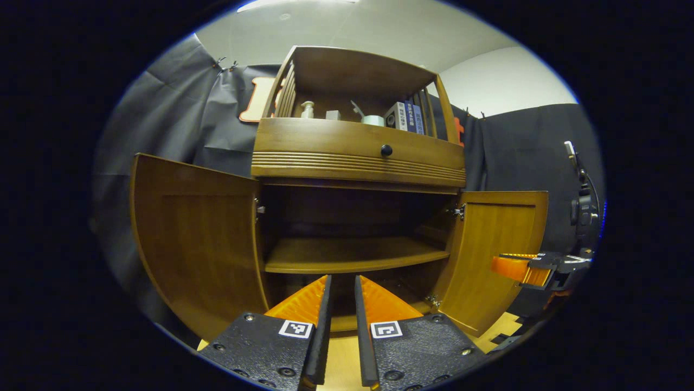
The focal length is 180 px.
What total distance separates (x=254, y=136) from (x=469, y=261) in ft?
3.044

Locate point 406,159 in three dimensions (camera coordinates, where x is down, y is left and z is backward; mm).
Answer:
(-98, -134, -366)

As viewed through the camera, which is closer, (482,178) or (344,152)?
(344,152)

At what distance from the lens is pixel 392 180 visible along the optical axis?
1.178 feet

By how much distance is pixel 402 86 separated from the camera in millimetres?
599

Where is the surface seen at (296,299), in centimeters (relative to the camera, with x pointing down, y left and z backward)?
(7.6, 3.3, -9.3)

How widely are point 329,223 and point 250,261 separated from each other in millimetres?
396

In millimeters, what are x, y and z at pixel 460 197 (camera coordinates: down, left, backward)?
(-3, -317, -412)

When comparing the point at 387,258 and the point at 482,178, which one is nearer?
the point at 387,258

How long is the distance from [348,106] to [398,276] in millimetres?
960

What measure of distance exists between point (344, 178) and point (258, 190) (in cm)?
17.8

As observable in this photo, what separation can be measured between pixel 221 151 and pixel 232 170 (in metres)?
0.108

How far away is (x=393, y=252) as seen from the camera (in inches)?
18.35

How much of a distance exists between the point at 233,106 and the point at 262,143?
593mm

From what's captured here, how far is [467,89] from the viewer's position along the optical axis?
35.18 inches

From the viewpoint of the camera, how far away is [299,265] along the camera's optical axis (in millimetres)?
363

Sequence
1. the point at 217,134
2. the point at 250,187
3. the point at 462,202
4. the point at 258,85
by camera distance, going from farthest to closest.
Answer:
the point at 258,85
the point at 217,134
the point at 462,202
the point at 250,187

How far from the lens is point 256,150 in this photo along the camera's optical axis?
0.302 meters

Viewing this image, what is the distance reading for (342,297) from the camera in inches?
23.36

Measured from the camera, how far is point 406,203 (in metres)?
0.691

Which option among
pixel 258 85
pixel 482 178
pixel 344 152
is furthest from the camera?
pixel 482 178

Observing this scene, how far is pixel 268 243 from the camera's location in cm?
43.8

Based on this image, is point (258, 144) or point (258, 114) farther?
point (258, 114)
